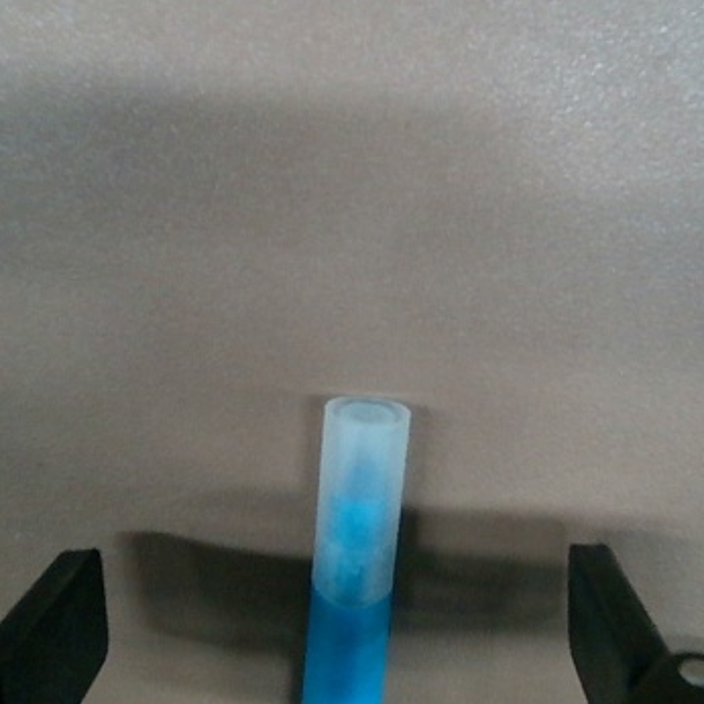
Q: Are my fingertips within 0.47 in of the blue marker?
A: no
